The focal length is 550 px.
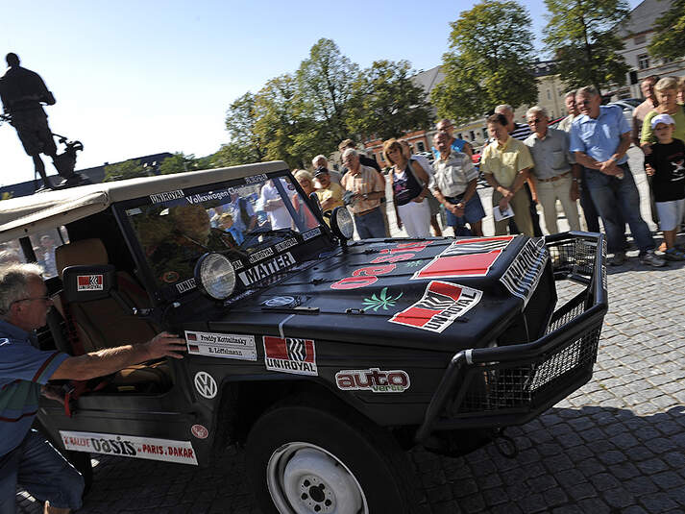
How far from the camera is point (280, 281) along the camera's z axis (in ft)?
11.0

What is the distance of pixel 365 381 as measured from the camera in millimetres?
2345

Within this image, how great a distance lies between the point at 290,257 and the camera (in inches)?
147

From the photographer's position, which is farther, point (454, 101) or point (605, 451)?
point (454, 101)

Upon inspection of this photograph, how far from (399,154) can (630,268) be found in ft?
10.2

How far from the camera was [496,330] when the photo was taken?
2380 millimetres

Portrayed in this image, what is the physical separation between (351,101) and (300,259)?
50.5m

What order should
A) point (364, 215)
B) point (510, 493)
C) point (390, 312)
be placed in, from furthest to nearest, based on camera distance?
1. point (364, 215)
2. point (510, 493)
3. point (390, 312)

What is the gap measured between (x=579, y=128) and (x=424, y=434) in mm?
5559

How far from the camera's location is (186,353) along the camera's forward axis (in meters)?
2.84

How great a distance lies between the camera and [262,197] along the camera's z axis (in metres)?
3.97

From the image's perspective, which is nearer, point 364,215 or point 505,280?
point 505,280

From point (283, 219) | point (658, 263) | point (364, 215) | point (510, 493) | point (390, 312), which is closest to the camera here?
point (390, 312)

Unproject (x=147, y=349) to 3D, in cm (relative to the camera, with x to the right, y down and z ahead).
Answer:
(-99, 47, 278)

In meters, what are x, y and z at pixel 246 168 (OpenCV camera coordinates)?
(-0.69, -0.64, 3.96)

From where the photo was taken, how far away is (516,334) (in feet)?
9.17

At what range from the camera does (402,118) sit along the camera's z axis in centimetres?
5276

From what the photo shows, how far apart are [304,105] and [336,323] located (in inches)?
2017

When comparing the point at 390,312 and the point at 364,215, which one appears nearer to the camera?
the point at 390,312

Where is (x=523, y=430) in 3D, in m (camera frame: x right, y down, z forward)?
(1.19, 1.15, 3.65)

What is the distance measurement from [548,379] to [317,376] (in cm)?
101

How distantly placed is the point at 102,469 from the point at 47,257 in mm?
1786

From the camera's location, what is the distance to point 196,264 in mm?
2867
